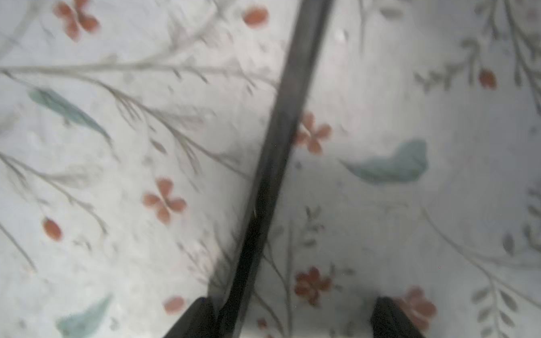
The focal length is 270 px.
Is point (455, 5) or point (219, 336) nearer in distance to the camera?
point (455, 5)

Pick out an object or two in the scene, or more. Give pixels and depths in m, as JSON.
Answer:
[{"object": "long black hex key", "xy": [291, 99], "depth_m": 0.087}]

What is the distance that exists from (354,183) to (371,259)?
2.6 cm

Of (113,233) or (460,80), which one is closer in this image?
(460,80)

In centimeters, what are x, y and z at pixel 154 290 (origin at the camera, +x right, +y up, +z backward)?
(-4.1, -4.1, -10.3)

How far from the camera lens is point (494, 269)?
0.087 meters

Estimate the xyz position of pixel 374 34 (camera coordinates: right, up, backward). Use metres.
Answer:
(0.033, 0.040, -0.081)

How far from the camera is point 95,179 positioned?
10.0 cm

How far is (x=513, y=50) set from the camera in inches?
3.00

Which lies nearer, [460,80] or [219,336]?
[460,80]

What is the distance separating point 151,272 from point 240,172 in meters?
0.047

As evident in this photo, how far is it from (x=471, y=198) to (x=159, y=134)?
107 mm

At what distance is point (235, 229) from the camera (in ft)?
0.315

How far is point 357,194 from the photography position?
0.292 feet

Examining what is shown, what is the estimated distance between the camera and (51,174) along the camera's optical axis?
4.00 inches

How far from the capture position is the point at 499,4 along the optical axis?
75 millimetres

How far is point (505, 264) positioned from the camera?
8.6 cm

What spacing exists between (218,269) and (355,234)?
0.049m
